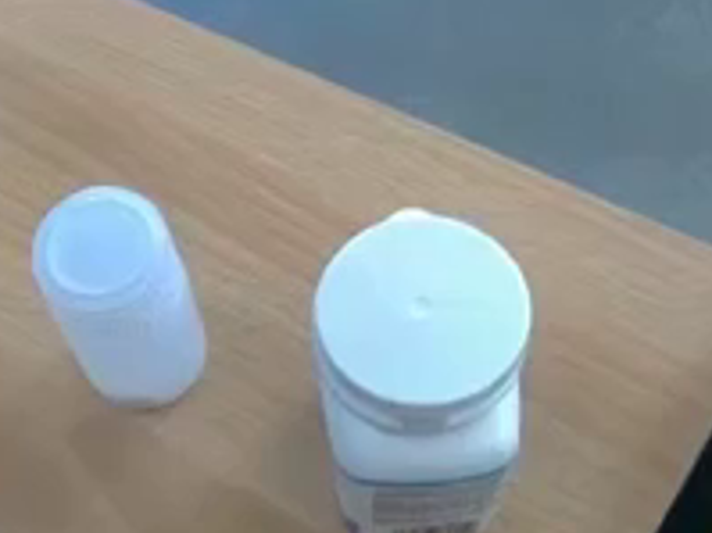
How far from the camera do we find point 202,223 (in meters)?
0.322

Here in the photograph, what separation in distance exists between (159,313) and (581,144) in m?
1.292

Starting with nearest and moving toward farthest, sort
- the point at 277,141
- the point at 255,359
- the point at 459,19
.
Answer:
1. the point at 255,359
2. the point at 277,141
3. the point at 459,19

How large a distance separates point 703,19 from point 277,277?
54.44 inches

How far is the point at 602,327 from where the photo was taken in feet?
1.015

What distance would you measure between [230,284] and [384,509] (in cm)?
8.6

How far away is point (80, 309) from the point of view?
0.251 metres

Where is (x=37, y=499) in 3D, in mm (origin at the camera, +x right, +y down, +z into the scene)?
(-82, 60, 286)

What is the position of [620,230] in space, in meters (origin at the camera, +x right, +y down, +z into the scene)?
(0.066, -0.008, 0.322)

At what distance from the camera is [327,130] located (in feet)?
1.102

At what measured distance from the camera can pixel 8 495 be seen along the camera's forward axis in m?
0.287

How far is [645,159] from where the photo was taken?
1.500 m

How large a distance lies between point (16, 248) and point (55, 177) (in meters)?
0.025

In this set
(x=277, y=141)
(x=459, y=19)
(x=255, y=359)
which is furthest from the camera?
(x=459, y=19)

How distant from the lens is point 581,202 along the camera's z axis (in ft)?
1.070

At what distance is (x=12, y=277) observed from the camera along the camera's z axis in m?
0.314

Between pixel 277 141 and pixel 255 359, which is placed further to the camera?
pixel 277 141

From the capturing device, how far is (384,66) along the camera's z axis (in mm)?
1568

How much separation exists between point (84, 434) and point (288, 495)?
5.6cm

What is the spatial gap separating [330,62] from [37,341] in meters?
1.294

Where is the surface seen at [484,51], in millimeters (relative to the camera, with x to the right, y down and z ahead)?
(152, -268, 1576)
